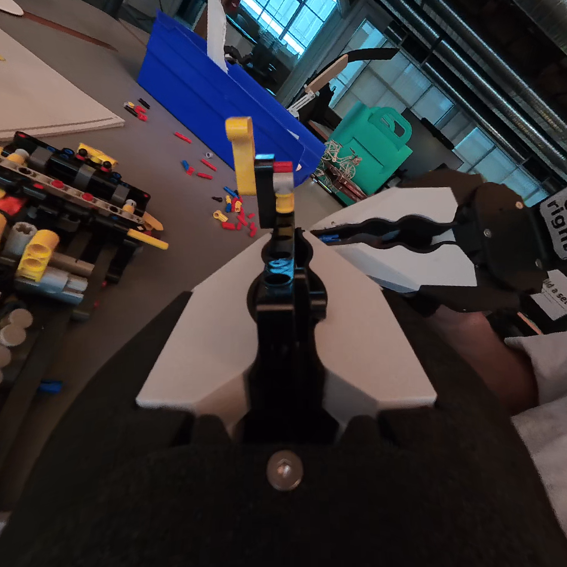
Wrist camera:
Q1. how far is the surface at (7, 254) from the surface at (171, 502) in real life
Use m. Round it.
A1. Approximately 0.12 m

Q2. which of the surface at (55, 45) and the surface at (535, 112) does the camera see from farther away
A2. The surface at (535, 112)

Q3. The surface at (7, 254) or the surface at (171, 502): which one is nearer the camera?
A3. The surface at (171, 502)

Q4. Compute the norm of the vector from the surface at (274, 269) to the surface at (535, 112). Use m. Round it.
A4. Approximately 6.09 m

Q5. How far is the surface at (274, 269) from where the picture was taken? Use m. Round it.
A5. Approximately 0.08 m

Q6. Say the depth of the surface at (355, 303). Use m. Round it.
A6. Approximately 0.09 m

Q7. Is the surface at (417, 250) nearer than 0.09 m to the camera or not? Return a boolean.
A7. False

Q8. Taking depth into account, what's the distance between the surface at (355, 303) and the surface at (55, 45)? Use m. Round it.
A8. Approximately 0.50 m

